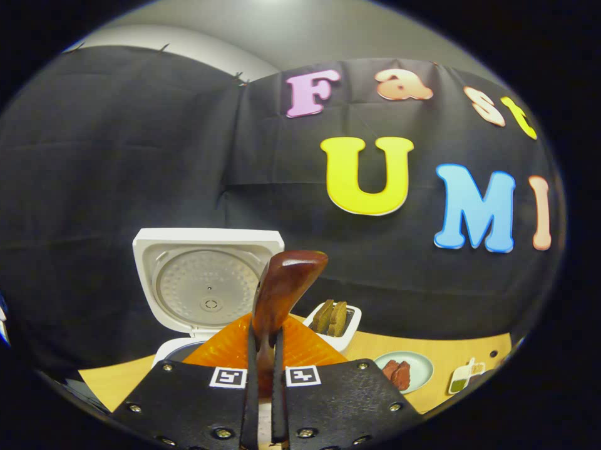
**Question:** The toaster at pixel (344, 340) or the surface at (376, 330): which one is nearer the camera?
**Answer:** toaster at pixel (344, 340)

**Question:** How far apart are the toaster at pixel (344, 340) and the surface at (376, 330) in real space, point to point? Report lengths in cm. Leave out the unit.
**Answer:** 38.8

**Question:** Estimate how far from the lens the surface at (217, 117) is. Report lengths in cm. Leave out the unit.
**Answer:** 100.9

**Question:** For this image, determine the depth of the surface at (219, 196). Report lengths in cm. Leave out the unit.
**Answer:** 103.5

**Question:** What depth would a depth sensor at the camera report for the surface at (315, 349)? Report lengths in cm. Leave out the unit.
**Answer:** 8.9

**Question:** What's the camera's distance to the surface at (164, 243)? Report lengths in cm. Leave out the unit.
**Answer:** 23.3

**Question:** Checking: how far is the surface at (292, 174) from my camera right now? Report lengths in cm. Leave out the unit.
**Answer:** 82.2

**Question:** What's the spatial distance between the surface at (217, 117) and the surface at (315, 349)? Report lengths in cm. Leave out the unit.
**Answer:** 135.1

